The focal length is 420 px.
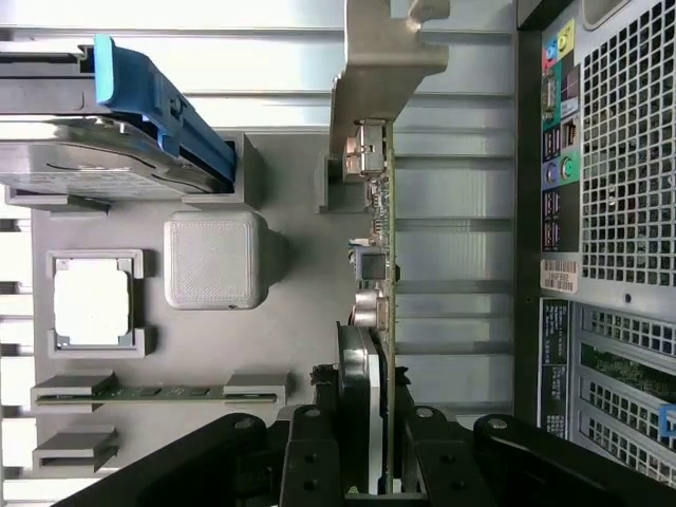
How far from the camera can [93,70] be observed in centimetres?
10.8

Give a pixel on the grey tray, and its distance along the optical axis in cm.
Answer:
[285, 326], 26.0 cm

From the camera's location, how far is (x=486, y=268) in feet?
0.875

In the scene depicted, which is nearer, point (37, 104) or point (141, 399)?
point (37, 104)

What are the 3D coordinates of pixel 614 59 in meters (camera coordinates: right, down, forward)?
(0.127, -0.092, 0.189)

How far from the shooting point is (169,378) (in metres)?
0.259

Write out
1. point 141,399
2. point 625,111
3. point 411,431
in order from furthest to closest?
1. point 141,399
2. point 625,111
3. point 411,431

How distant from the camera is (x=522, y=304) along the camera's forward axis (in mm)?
251

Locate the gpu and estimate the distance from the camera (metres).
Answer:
[372, 264], 0.144 metres

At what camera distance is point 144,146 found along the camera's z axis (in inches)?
5.12

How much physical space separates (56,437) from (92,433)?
0.064 feet

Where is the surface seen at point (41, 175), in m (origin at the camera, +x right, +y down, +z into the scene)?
(-0.120, -0.034, 0.167)

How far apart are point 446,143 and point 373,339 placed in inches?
6.53

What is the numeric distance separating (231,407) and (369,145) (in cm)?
19.3

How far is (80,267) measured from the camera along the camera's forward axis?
24.3cm

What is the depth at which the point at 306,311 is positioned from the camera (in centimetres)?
26.0

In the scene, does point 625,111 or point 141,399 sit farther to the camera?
point 141,399

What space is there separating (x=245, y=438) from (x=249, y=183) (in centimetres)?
15.9

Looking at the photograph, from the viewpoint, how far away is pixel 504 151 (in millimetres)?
265
